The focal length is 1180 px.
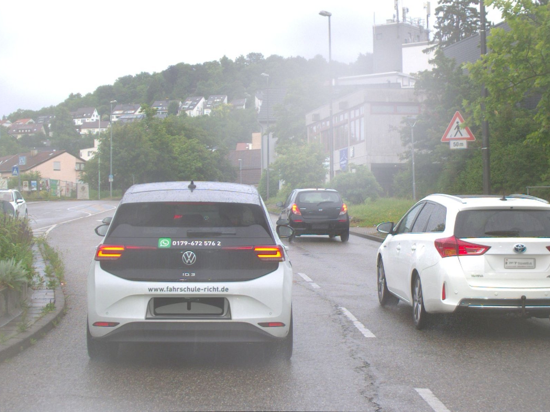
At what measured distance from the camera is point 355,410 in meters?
8.17

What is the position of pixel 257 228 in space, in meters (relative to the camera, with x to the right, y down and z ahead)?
(-0.14, 0.17, 9.25)

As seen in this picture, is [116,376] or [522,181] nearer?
[116,376]

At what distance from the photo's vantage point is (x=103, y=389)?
8.99 m

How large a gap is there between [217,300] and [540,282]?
12.2 ft

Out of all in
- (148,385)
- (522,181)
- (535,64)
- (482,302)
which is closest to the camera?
(148,385)

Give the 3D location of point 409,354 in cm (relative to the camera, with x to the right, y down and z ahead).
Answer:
(127, 139, 1111)

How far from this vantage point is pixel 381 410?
27.0 ft

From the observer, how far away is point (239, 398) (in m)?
9.09

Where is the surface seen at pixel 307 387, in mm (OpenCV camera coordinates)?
(251, 1398, 9146)

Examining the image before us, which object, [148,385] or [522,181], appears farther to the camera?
[522,181]

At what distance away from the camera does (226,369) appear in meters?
9.46

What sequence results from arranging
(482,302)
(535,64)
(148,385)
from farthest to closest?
1. (535,64)
2. (482,302)
3. (148,385)

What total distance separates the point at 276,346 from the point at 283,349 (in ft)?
0.27

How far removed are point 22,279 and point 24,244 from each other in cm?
261

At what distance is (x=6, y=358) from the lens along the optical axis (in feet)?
31.9

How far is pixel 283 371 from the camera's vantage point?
9356 mm

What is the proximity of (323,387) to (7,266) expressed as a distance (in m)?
4.70

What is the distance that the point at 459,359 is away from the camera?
435 inches

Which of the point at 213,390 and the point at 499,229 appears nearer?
the point at 213,390

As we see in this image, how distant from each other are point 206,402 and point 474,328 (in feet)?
11.4

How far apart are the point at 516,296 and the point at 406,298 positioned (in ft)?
8.80

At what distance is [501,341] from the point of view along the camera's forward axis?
11.6m
